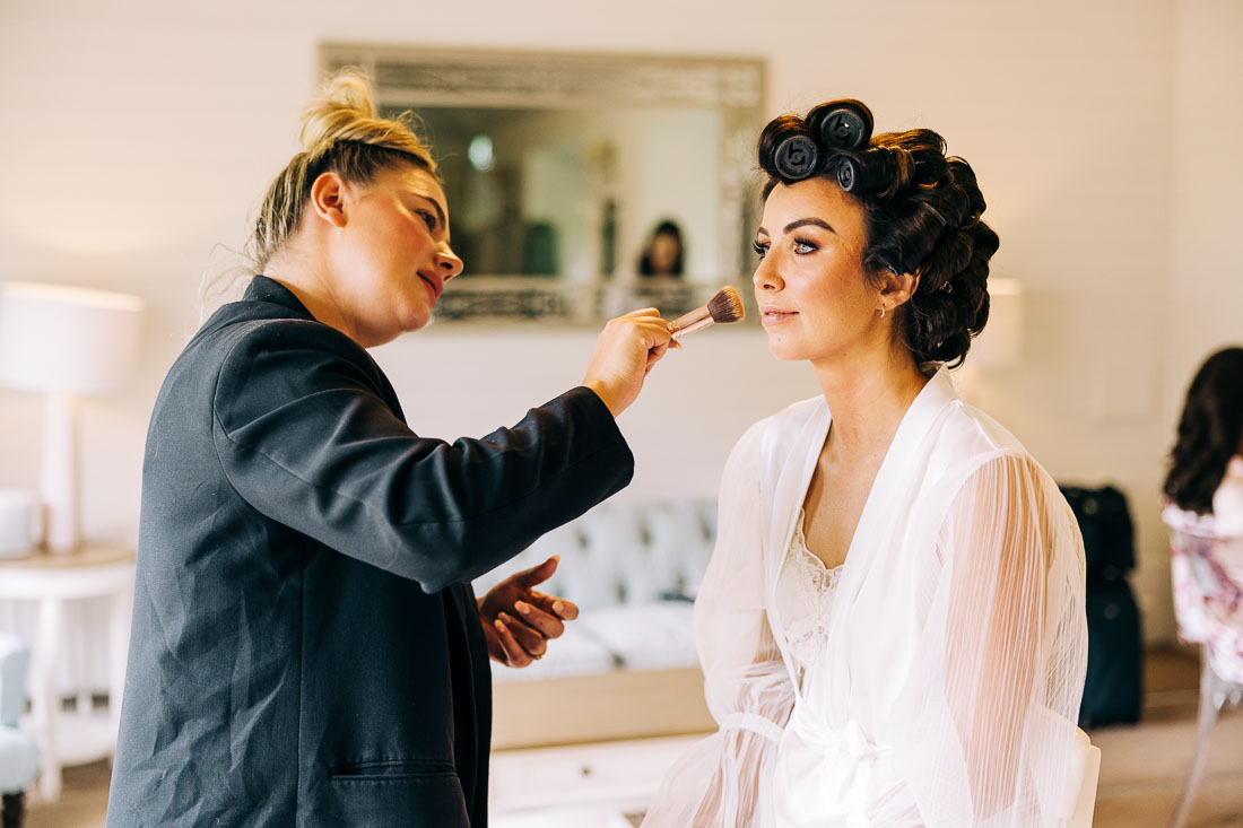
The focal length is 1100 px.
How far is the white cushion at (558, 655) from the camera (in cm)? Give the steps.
Edges: (491, 665), (612, 653)
Actual size ≈ 38.1 cm
Size in pixels = √((612 − 491)² + (665 − 653)²) = 122 px
Depth = focal length × actual size / size in pixels = 1100 × 38.1 / 122 = 343.5 cm
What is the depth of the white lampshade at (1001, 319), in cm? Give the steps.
Edges: (1014, 279), (990, 368)
Actual size ≈ 35.3 cm
Size in pixels = √((1014 − 990)² + (368 − 279)²) = 92 px
Depth = focal length × actual size / size in pixels = 1100 × 35.3 / 92 = 422.1 cm
